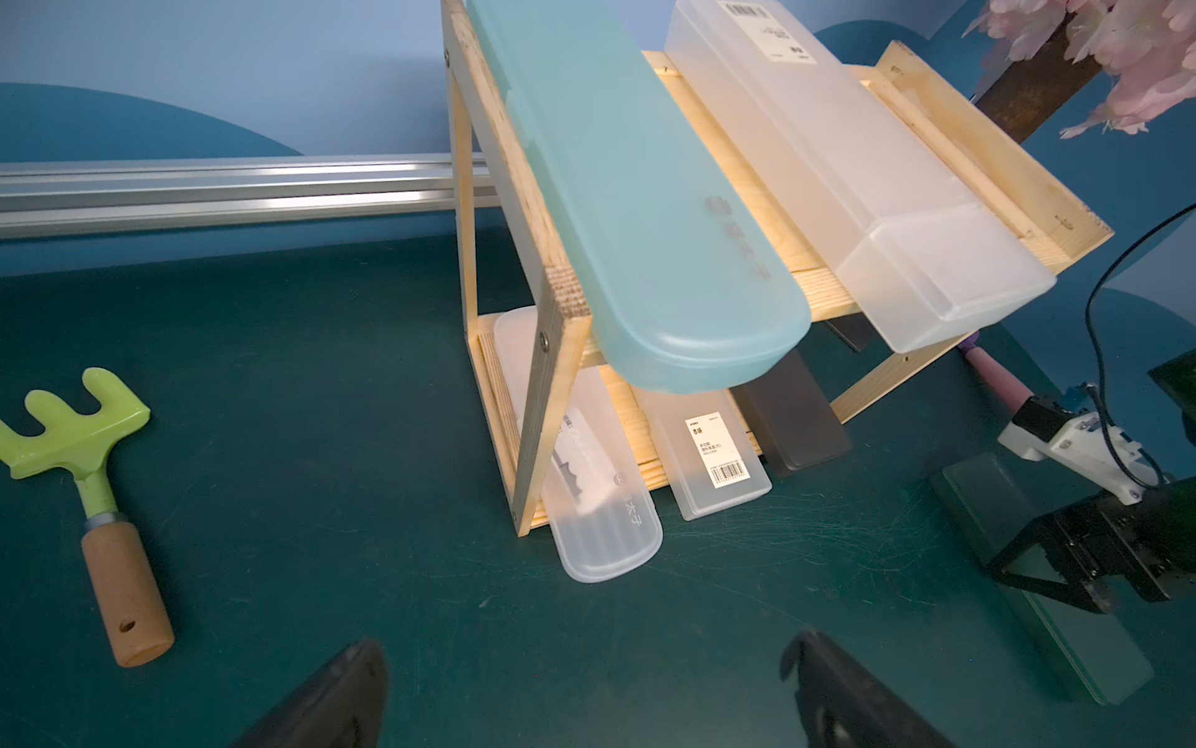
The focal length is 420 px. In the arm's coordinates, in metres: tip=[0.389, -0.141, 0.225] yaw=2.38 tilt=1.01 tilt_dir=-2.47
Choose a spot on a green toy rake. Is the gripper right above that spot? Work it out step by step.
Green toy rake: at (118, 598)
Where the gripper would land: (524, 652)
Offset right in the image ≈ -0.222 m
Offset up in the image ≈ 0.024 m
Image right, in the arm's axes = (cos(yaw), sin(yaw)) = (cos(2.38), sin(2.38)) = (-0.724, 0.690)
Image up, in the arm's axes = (-sin(yaw), cos(yaw)) = (-0.690, -0.724)
Move = offset right * image right + offset up * image up = -0.222 * (-0.724, 0.690) + 0.024 * (-0.690, -0.724) = (0.144, -0.171) m
Goal = tip + move = (0.389, -0.141) + (0.144, -0.171) = (0.533, -0.312) m
Distance to move = sqrt(0.144^2 + (-0.171)^2) = 0.224 m
Lined up (within 0.02 m)? 0.224 >= 0.02, so no
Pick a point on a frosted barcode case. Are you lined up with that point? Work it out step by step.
Frosted barcode case: at (699, 437)
Where the gripper would land: (524, 652)
Offset right in the image ≈ 0.118 m
Offset up in the image ≈ 0.130 m
Image right, in the arm's axes = (cos(yaw), sin(yaw)) = (cos(2.38), sin(2.38)) = (-0.724, 0.690)
Image up, in the arm's axes = (-sin(yaw), cos(yaw)) = (-0.690, -0.724)
Move = offset right * image right + offset up * image up = 0.118 * (-0.724, 0.690) + 0.130 * (-0.690, -0.724) = (-0.175, -0.013) m
Goal = tip + move = (0.389, -0.141) + (-0.175, -0.013) = (0.214, -0.154) m
Distance to move = sqrt((-0.175)^2 + (-0.013)^2) = 0.175 m
Lined up (within 0.02 m)? 0.175 >= 0.02, so no
